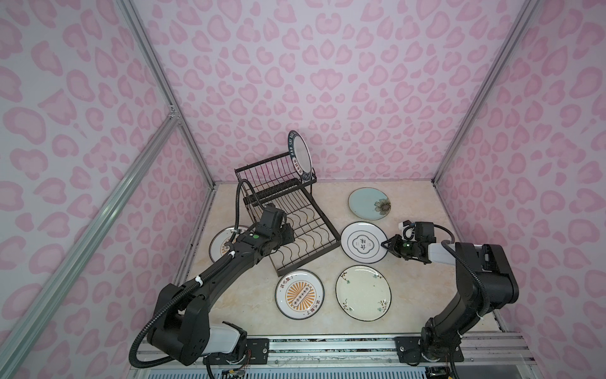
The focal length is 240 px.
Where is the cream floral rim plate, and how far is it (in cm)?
(363, 293), 86.2 cm
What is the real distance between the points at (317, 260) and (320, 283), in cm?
9.8
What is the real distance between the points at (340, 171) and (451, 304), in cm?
78.3
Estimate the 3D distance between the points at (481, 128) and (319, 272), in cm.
86.5
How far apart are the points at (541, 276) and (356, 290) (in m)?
0.563
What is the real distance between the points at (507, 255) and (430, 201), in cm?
37.6
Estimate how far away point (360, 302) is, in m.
0.842
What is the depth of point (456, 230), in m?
1.090
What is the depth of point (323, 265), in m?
0.941
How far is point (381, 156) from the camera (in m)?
1.158
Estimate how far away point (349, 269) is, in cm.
90.6
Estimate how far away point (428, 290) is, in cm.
87.9
